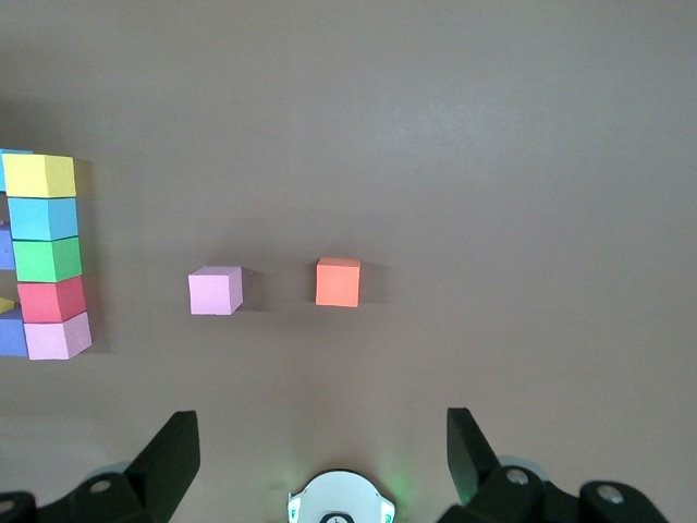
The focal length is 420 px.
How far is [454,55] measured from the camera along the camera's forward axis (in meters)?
0.596

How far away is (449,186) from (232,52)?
373mm

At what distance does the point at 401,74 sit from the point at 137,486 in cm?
60.7

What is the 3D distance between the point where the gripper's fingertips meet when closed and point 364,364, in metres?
0.544

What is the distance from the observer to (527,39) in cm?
58.8

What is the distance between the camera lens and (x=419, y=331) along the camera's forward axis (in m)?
0.681

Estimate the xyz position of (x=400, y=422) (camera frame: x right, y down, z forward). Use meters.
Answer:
(0.084, 0.270, 0.714)

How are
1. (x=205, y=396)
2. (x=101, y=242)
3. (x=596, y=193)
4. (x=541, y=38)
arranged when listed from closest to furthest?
(x=541, y=38) → (x=596, y=193) → (x=101, y=242) → (x=205, y=396)

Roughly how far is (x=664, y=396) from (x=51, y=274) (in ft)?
3.235

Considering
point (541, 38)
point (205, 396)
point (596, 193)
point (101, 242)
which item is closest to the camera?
point (541, 38)

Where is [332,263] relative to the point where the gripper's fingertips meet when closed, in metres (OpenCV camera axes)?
(-0.017, -0.060, 0.468)

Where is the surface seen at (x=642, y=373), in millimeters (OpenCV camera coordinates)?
(474, 179, 679)

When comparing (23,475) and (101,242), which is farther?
(23,475)

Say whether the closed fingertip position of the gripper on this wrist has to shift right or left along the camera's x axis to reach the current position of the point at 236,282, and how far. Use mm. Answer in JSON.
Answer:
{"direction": "left", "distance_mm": 164}

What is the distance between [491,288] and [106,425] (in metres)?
0.704

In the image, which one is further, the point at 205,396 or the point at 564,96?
the point at 205,396

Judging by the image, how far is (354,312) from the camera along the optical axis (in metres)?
0.679

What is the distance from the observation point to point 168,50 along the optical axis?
2.003ft

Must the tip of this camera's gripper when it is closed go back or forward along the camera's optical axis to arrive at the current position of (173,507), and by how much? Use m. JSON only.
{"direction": "back", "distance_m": 0.038}

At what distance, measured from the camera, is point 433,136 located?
0.619 m

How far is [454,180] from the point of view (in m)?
0.631

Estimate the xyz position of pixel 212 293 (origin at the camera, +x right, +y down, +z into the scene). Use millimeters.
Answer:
(-201, 44, 614)

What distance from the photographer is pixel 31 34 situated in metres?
0.614

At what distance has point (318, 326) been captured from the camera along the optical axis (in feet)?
2.251

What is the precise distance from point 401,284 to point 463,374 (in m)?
0.184

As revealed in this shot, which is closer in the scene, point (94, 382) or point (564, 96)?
point (564, 96)

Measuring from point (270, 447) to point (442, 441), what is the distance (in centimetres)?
29.9
